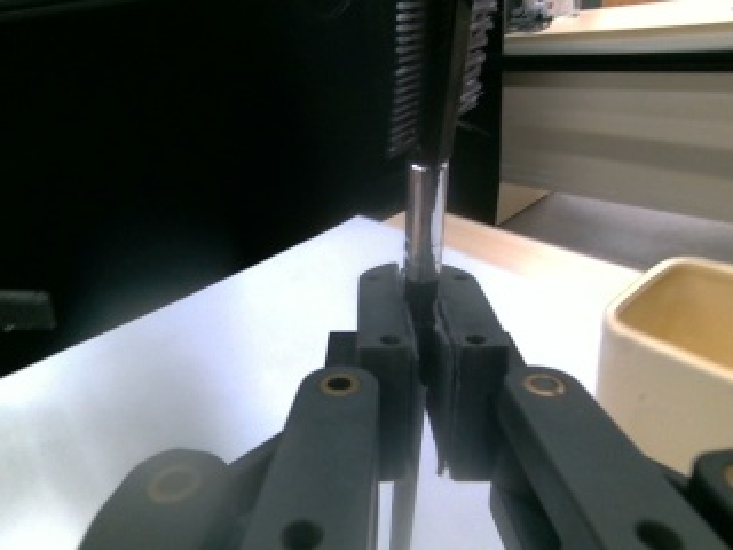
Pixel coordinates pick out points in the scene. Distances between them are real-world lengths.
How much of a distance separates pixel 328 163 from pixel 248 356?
98.2 centimetres

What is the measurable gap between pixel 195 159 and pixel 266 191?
19.3 cm

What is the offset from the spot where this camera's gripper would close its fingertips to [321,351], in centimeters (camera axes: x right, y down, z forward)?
(-4.7, 5.9, 31.1)

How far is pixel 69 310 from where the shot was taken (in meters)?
1.058

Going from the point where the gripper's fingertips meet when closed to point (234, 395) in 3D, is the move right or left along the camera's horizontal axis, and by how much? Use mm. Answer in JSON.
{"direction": "left", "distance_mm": 114}

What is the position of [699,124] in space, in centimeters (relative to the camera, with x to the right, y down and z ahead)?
(83.7, -37.7, 123.2)

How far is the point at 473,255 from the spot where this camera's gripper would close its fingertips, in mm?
467

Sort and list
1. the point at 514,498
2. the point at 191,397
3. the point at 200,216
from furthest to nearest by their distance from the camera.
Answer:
the point at 200,216 → the point at 191,397 → the point at 514,498

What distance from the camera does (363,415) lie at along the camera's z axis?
0.205ft

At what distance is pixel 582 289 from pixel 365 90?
1.062 meters

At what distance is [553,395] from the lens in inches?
2.66

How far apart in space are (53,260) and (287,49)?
702mm

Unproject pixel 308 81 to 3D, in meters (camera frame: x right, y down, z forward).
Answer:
(-0.146, -0.485, 1.243)

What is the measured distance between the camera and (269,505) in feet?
0.159

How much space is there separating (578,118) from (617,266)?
1134mm

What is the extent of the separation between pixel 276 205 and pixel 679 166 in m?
1.071

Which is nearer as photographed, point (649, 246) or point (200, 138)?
point (200, 138)

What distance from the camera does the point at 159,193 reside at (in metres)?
1.093

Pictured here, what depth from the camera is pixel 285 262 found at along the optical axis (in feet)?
1.917

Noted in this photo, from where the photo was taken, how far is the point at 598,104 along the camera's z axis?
4.566 ft

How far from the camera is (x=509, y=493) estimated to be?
7.3cm

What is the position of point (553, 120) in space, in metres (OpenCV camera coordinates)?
(0.573, -0.475, 1.517)

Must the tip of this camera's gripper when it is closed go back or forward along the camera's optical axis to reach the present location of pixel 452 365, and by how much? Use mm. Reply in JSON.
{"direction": "back", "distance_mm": 36}

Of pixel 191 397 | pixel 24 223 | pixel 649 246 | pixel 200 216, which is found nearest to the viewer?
pixel 191 397

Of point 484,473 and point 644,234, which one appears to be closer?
point 484,473

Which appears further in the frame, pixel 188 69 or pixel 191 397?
pixel 188 69

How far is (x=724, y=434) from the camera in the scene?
19.9cm
